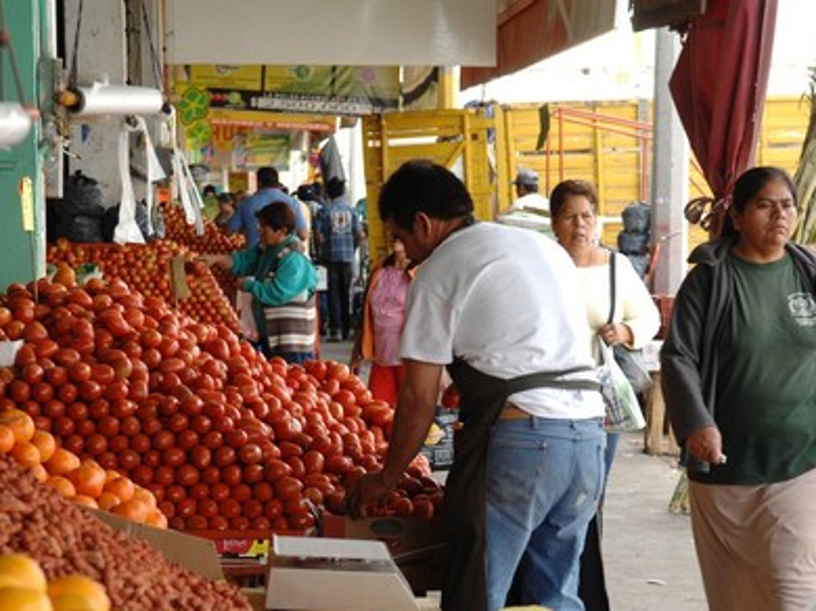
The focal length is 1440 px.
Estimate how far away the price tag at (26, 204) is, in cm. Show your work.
Endpoints: (24, 176), (29, 231)
Actual span ≈ 23.4 cm
Span in the image = √((29 − 24)² + (231 − 176)²) = 55 px
Distance = focal length × actual span ÷ span in the image = 1440 × 23.4 ÷ 55 = 612.7 cm
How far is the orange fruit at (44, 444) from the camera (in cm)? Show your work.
Endpoints: (37, 430), (50, 459)
Actual span ≈ 8.9 cm
Span in the image = √((50 − 37)² + (459 − 430)²) = 32 px
Distance = focal length × actual span ÷ span in the image = 1440 × 8.9 ÷ 32 = 400.5 cm
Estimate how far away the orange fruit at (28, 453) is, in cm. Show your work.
Endpoints: (10, 454), (41, 454)
Actual span ≈ 8.5 cm
Span in the image = 41 − 10 = 31 px
Distance = focal length × actual span ÷ span in the image = 1440 × 8.5 ÷ 31 = 394.8 cm
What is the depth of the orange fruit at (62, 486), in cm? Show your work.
Endpoints: (50, 476), (76, 495)
Actual span ≈ 8.7 cm
Span in the image = √((76 − 50)² + (495 − 476)²) = 32 px
Distance = focal length × actual span ÷ span in the image = 1440 × 8.7 ÷ 32 = 391.5 cm
